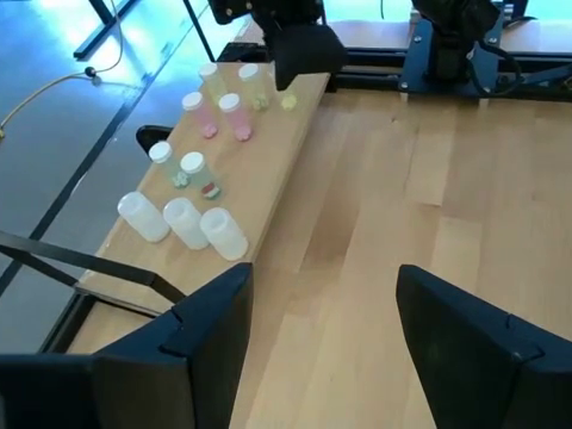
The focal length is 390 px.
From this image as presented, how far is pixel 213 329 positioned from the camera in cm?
7.2

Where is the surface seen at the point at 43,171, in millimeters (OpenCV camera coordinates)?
(-1280, -230, 2041)

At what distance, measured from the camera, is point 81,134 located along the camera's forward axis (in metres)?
2.14

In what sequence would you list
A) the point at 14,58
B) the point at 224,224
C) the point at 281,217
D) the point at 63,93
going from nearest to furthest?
the point at 224,224, the point at 281,217, the point at 63,93, the point at 14,58

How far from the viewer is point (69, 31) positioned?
2824mm

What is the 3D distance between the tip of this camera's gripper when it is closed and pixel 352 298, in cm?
32.1

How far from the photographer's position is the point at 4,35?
3.03 m

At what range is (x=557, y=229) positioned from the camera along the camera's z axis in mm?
407

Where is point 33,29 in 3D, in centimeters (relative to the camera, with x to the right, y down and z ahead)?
(-193.3, -142.2, 296.8)

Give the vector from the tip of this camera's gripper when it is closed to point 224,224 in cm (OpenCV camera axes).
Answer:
(-7.2, -1.0, 27.0)

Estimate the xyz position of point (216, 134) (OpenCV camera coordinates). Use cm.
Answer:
(-9.6, -11.1, 53.7)

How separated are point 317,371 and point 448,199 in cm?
25.0

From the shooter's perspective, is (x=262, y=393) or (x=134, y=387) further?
(x=262, y=393)

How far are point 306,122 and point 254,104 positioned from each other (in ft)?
0.27

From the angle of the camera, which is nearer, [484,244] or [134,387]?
[134,387]

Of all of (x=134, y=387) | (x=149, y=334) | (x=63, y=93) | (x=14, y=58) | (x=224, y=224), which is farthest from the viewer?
(x=14, y=58)

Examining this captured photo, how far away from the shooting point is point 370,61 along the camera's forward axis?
0.60 meters

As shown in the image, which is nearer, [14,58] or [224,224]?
[224,224]

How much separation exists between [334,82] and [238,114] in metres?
0.19

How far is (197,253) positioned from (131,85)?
221.1 cm

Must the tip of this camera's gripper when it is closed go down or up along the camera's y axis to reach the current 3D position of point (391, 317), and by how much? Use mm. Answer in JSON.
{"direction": "down", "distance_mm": 87}

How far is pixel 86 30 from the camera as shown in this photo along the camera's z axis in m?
2.79

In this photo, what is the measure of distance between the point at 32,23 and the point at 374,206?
3.64 metres

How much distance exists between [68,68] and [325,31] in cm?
275.7

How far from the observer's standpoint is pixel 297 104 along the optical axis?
533 millimetres

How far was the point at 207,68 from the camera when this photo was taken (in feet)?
1.74

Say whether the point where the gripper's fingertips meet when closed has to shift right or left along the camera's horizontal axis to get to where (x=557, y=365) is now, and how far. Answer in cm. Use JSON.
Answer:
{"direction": "right", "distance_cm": 2.8}
